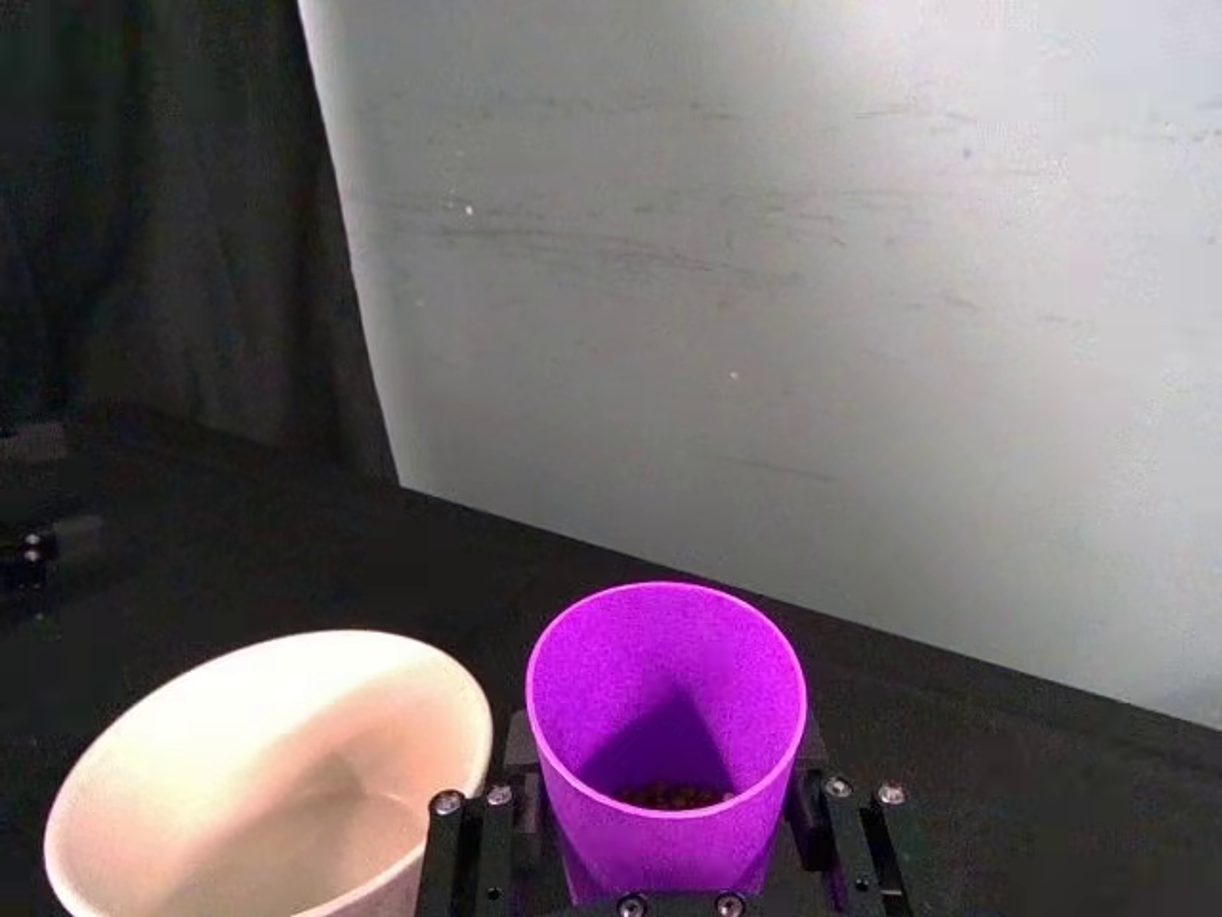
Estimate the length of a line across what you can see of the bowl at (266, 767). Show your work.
Real span ≈ 13.3 cm
Opposite edges: (71, 773), (485, 773)
Apparent span = 485 - 71 = 414 px
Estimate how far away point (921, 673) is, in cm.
39.3
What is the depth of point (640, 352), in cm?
78.7
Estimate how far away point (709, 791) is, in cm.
17.0
